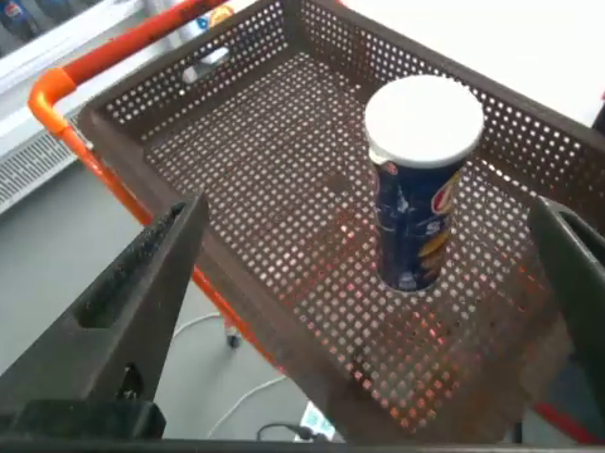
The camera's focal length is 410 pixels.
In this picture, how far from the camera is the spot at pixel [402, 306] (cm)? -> 40 centimeters
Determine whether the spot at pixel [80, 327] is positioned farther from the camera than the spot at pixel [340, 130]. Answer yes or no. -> No
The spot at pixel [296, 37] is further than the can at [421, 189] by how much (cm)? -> 34 centimeters
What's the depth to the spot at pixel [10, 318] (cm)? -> 129 centimeters
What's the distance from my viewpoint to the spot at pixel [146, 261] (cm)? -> 10 centimeters
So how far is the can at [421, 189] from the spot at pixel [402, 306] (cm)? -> 18 centimeters
